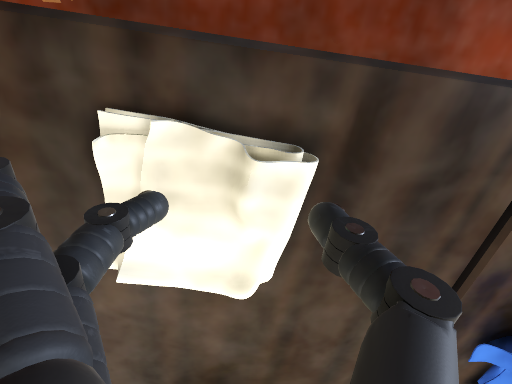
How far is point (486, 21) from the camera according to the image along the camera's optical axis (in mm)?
878

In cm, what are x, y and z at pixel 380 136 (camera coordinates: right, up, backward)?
(8.1, 3.6, -17.6)

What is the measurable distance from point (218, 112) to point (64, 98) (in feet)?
0.288

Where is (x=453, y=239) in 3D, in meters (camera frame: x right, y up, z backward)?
(0.164, -0.039, -0.223)

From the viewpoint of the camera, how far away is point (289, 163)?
16.0 centimetres

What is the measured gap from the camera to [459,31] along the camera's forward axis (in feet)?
2.913

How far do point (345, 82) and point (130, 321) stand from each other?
0.269 meters

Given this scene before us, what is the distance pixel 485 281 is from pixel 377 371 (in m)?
0.267

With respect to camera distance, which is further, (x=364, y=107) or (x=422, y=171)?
(x=422, y=171)

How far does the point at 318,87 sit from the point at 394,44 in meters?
0.954

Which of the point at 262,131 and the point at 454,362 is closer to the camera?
the point at 454,362

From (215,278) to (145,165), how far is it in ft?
0.336

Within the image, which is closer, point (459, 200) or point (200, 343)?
point (459, 200)

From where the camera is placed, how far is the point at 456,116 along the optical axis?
0.564 feet

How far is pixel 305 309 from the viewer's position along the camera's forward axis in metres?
0.257

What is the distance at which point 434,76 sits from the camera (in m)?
0.159

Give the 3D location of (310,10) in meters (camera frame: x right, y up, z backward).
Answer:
(0.170, 0.566, -0.837)

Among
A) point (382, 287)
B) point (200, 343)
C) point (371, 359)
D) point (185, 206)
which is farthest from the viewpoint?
point (200, 343)

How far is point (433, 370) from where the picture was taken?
63 millimetres

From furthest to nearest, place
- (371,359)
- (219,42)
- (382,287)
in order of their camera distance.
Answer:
1. (219,42)
2. (382,287)
3. (371,359)

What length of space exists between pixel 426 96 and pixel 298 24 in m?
0.837

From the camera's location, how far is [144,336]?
26.4 cm

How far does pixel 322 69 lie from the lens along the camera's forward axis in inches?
6.06
